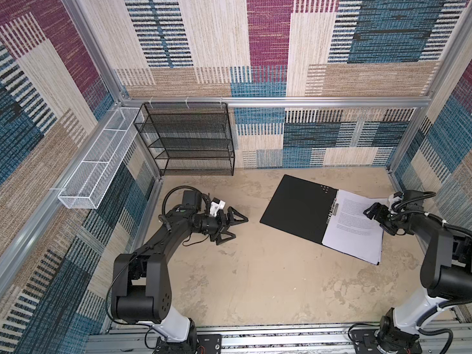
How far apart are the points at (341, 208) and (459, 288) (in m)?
0.609
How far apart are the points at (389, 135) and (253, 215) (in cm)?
72.9
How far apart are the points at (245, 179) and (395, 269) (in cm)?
74.4
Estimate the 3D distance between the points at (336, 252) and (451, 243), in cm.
48.0
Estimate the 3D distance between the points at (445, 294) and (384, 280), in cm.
37.6
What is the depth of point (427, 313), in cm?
56.2
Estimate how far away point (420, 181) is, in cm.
105.7
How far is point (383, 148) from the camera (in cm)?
119.4
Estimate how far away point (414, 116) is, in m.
1.044
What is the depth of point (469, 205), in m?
0.801
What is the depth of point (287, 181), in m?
1.193
